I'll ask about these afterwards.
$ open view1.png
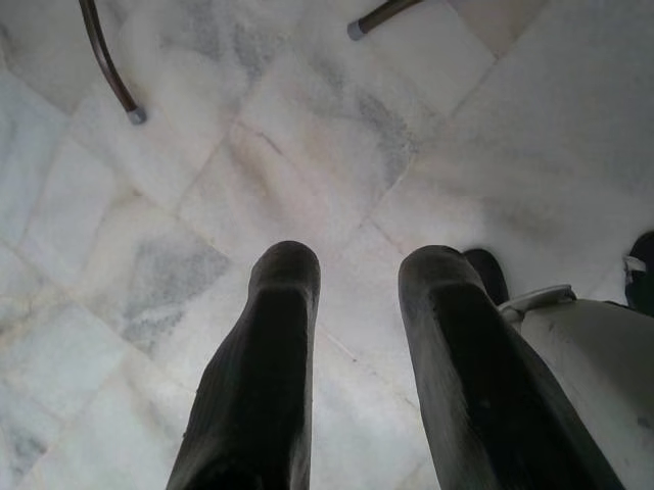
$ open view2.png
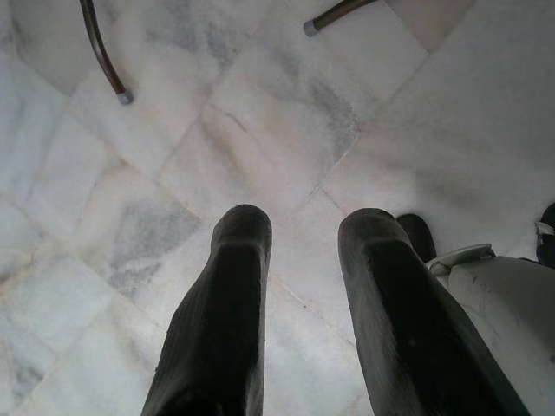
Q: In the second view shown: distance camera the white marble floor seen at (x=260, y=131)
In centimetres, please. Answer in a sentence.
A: The estimated depth of the white marble floor seen at (x=260, y=131) from the camera is 60.2 cm.
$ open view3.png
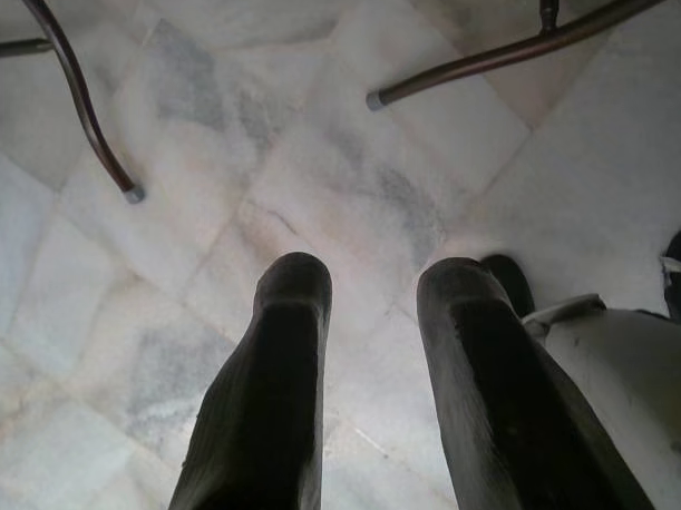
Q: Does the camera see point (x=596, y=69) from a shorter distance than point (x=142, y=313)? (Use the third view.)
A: yes
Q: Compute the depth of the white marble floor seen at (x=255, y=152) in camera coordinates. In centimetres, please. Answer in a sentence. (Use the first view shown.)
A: Seen from the camera, the white marble floor seen at (x=255, y=152) lies at a depth of 60.7 cm.
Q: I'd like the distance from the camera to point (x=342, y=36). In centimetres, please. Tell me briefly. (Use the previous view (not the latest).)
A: Point (x=342, y=36) has a depth from the camera of 56.2 cm.
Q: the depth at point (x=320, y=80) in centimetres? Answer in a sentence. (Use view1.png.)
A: As far as I can tell, point (x=320, y=80) is 58.2 cm from the camera.
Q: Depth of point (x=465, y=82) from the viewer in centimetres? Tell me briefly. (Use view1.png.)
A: Measured from the camera, point (x=465, y=82) is 54.4 cm away.
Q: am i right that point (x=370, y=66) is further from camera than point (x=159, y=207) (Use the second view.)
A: no
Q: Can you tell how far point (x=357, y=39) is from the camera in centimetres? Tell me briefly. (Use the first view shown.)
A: The distance from the camera to point (x=357, y=39) is 56.4 cm.
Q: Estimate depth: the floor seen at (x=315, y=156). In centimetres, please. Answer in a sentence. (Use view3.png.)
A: Along the camera's viewing axis, the floor seen at (x=315, y=156) is 58.4 cm out.
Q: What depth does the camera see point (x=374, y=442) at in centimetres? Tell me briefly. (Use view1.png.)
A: Point (x=374, y=442) lies at roughly 61.0 cm from the camera.
